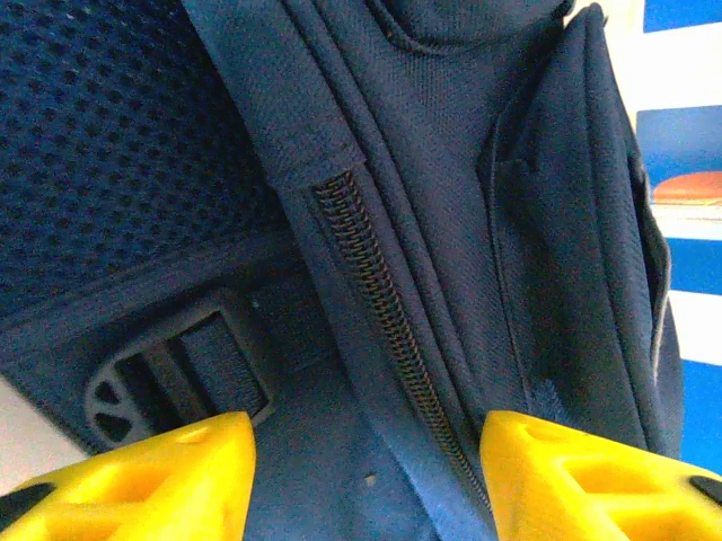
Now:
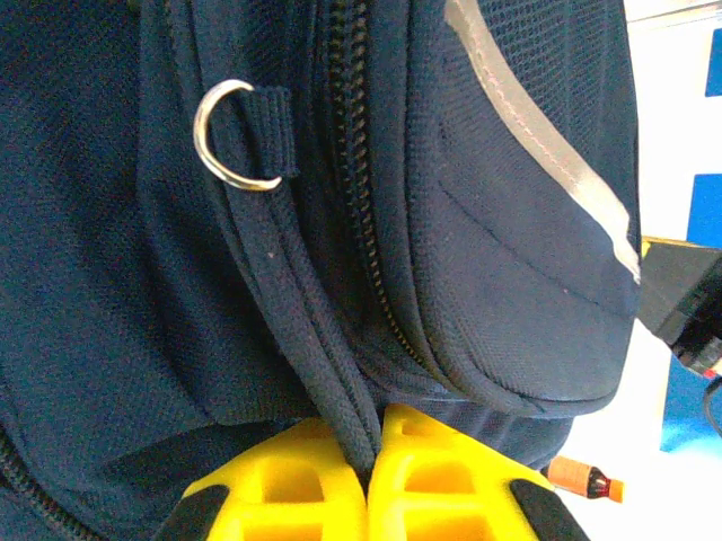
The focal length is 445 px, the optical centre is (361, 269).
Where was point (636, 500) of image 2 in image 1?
out of view
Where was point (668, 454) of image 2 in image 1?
out of view
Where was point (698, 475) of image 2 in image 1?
out of view
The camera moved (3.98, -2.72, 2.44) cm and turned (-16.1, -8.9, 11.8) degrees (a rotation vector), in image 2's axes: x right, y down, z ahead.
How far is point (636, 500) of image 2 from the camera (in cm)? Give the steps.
In image 1: out of view, so can't triangulate
Estimated depth ≈ 68.3 cm
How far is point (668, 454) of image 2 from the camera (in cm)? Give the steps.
In image 1: out of view, so can't triangulate
Estimated depth ≈ 65.9 cm
